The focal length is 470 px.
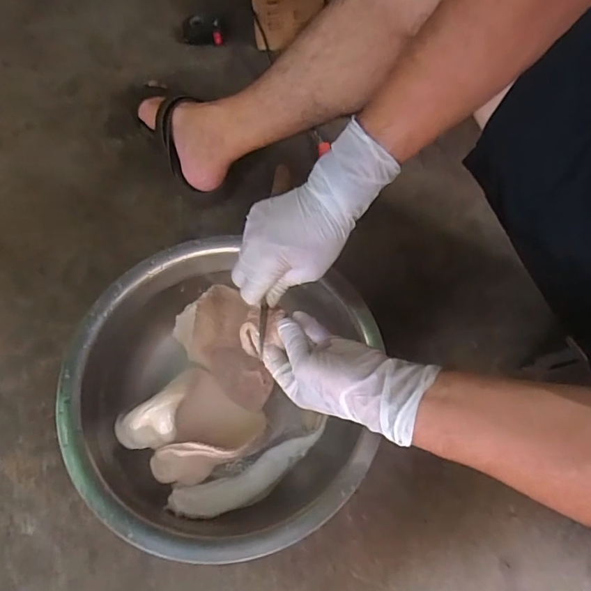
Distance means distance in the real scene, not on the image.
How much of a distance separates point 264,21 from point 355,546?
86.4 centimetres

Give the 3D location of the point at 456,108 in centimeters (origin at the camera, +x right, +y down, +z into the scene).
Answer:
(12.6, -14.6, 36.5)

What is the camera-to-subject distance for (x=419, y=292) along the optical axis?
672 mm

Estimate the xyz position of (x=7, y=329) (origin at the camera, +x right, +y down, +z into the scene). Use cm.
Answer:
(-39.1, 4.6, 63.4)

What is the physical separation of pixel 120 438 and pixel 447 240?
518mm

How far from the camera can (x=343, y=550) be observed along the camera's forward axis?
19.79 inches

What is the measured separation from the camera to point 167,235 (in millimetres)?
706

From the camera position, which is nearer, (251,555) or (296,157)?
(251,555)

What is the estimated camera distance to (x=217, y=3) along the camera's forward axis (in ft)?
3.50

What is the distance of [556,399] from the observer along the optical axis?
30.1cm

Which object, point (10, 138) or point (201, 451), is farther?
point (10, 138)

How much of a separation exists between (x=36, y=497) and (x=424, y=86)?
0.59 m

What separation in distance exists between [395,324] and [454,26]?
39.6 cm

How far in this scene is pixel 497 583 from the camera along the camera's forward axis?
0.49m

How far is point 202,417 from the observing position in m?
0.52

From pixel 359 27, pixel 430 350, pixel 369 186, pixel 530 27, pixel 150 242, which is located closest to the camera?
pixel 530 27

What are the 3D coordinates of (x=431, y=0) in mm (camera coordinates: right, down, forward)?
(121, -263, 416)

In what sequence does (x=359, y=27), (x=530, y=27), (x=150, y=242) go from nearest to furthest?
(x=530, y=27)
(x=359, y=27)
(x=150, y=242)

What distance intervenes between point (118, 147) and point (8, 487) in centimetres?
52.2

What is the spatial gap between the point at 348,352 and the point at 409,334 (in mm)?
255

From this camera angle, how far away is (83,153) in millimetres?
757

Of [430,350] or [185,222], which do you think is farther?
[185,222]

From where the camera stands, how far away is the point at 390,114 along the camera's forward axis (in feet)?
1.23
